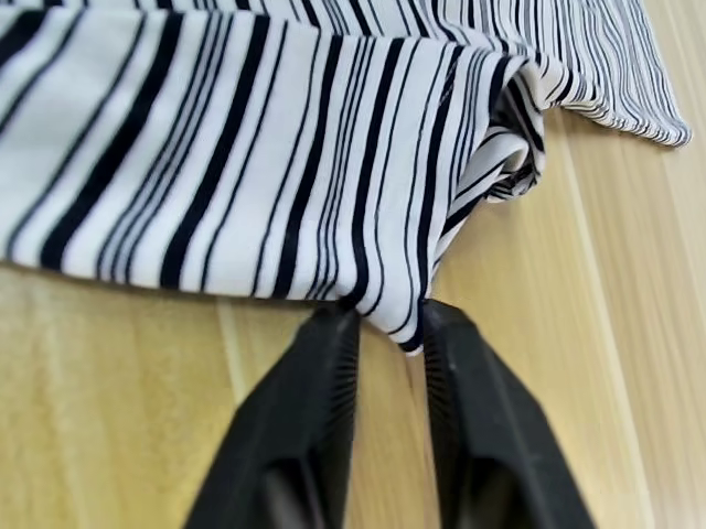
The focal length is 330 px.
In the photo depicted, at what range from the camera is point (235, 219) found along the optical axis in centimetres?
8.5

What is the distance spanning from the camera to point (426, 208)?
101 mm

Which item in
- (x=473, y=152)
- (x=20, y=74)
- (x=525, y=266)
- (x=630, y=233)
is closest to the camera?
(x=20, y=74)

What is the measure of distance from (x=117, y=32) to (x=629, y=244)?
25.8 centimetres

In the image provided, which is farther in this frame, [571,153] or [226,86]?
[571,153]

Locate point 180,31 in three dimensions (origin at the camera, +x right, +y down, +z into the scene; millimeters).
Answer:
(-44, -62, 82)

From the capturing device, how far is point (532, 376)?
14.4 cm

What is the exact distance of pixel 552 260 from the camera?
0.535 feet

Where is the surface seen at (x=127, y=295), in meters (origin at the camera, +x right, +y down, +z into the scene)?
(-0.055, 0.003, 0.079)

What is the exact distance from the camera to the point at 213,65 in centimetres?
8.5

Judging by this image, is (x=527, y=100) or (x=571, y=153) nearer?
(x=527, y=100)

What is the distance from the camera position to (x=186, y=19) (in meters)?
0.082

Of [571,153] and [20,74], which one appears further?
[571,153]

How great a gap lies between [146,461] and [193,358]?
2.5 cm

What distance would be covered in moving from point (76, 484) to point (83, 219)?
5.7 cm

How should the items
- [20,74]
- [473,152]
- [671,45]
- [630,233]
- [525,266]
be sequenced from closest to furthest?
[20,74] < [473,152] < [525,266] < [630,233] < [671,45]

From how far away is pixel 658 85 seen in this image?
0.865ft

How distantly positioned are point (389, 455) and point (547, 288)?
0.109 m

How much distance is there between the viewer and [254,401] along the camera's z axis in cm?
6.4

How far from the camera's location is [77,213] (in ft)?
0.240

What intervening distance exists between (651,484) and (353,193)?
0.758 feet

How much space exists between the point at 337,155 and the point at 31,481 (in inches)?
4.07

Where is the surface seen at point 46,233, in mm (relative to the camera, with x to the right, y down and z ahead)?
(-66, -11, 70)
